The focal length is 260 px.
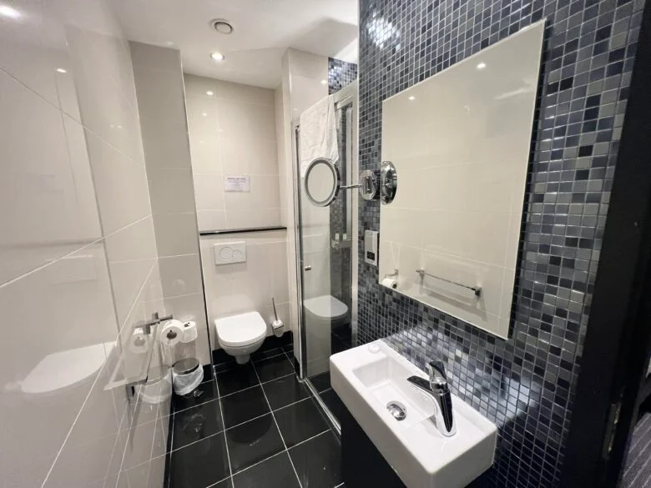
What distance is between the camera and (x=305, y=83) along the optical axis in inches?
71.1

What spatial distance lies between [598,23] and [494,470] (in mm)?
1263

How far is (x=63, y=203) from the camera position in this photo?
56 centimetres

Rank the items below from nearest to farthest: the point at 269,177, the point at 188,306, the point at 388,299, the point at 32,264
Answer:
the point at 32,264, the point at 388,299, the point at 188,306, the point at 269,177

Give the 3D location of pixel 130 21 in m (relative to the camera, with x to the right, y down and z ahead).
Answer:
(-1.07, -1.22, 1.42)

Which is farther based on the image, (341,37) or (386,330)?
(341,37)

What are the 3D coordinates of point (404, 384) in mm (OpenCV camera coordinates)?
(346, 620, 1140)

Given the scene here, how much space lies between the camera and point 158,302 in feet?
5.48

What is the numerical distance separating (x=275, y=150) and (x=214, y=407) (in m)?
2.16

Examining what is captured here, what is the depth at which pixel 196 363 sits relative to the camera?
6.77 ft

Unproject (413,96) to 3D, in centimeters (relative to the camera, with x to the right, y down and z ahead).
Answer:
(35, -59, 103)

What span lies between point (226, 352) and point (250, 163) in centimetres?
165

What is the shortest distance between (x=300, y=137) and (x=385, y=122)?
728mm

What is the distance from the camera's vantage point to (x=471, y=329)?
891 millimetres

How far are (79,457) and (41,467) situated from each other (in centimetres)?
15

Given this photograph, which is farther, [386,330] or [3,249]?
[386,330]

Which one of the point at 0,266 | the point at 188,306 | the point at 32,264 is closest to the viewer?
the point at 0,266

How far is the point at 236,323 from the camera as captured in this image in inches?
87.8

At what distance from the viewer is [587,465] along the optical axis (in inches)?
24.1

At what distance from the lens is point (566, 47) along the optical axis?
2.01ft

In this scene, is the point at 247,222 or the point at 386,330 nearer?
the point at 386,330

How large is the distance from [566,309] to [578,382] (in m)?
0.17

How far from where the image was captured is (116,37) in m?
1.30
